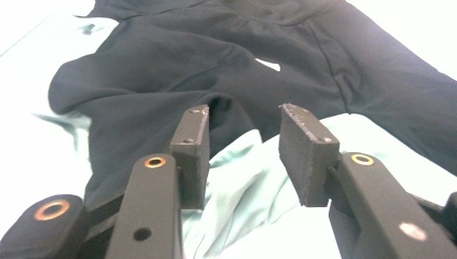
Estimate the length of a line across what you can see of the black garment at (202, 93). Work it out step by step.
Actual size ≈ 33.6 cm
Edges: (52, 107), (439, 73)
Size in pixels = √((439 - 52)² + (107 - 73)²) = 388 px
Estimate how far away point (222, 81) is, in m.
0.189
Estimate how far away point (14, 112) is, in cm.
28.4
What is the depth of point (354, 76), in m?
0.200
